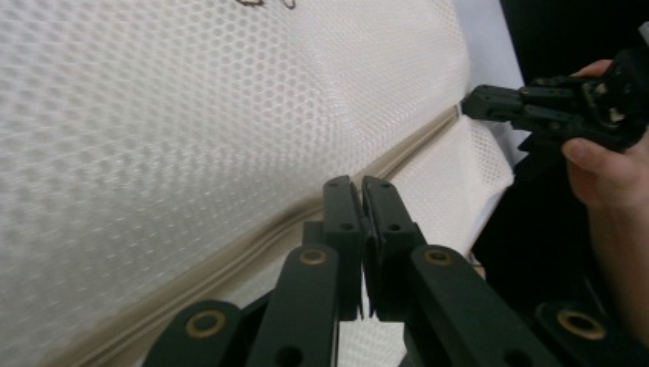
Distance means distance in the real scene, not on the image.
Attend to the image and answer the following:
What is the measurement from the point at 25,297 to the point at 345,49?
0.17 meters

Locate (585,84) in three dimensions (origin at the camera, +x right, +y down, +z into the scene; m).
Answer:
(0.210, -0.080, 0.265)

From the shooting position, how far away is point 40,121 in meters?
0.09

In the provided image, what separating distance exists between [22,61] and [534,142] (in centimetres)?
31.0

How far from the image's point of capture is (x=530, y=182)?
0.38 meters

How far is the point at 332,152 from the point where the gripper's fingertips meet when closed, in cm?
5.0

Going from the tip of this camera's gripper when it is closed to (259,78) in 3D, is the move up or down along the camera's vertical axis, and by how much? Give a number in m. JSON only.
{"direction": "up", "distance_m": 0.052}

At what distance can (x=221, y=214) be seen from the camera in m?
0.12

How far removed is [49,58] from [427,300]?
116 millimetres

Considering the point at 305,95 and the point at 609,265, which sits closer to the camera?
the point at 305,95

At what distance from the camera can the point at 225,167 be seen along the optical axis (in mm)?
124

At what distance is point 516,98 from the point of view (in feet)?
0.86

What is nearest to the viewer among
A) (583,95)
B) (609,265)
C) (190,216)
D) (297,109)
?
(190,216)

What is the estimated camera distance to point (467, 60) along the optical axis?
0.873 ft

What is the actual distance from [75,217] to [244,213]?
0.172 ft

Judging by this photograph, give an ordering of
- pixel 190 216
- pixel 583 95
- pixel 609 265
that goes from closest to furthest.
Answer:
1. pixel 190 216
2. pixel 583 95
3. pixel 609 265

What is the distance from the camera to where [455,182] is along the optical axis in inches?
9.24

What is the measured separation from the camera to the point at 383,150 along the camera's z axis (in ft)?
0.62

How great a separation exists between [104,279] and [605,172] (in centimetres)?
32.4

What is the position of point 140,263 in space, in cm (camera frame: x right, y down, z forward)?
(-5.7, 2.5, 10.1)

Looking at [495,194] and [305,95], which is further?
[495,194]

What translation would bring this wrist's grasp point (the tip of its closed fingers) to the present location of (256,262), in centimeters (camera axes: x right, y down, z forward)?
(-3.3, 2.0, 0.2)

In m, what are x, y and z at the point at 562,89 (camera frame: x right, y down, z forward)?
(0.196, -0.078, 0.271)

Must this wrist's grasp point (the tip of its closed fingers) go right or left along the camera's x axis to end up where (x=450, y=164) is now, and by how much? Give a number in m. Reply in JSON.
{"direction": "right", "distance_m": 0.079}

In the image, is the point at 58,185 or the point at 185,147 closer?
the point at 58,185

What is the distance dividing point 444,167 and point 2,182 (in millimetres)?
218

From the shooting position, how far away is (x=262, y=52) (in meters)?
0.14
